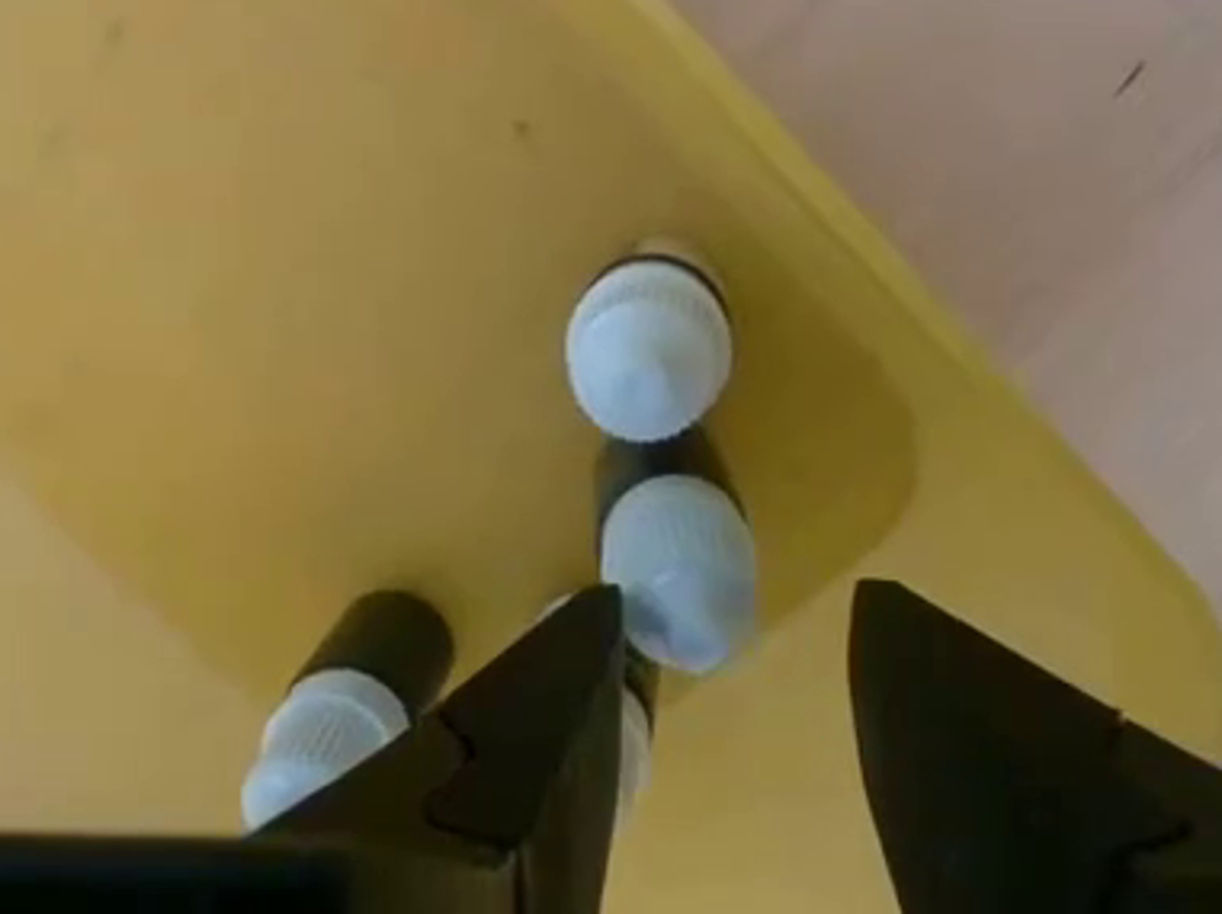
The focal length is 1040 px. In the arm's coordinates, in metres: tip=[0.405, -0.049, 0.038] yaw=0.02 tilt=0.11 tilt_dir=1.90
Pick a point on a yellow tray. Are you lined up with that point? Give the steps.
Yellow tray: pixel (216, 216)
Spot straight below the gripper: (703, 618)
Offset right in the picture ≈ -0.064 m
Offset up in the picture ≈ 0.042 m
Picture right, in the arm's axes = (cos(yaw), sin(yaw)) = (cos(0.02), sin(0.02)) = (1.000, 0.020)
Picture up, in the arm's axes = (-sin(yaw), cos(yaw)) = (-0.020, 1.000)
Move = offset right * picture right + offset up * picture up = -0.064 * (1.000, 0.020) + 0.042 * (-0.020, 1.000) = (-0.065, 0.041) m
Goal = tip + move = (0.405, -0.049) + (-0.065, 0.041) = (0.340, -0.008) m
Length of the move = sqrt((-0.065)^2 + 0.041^2) = 0.077 m
Lined up (within 0.02 m)? 0.077 >= 0.02, so no
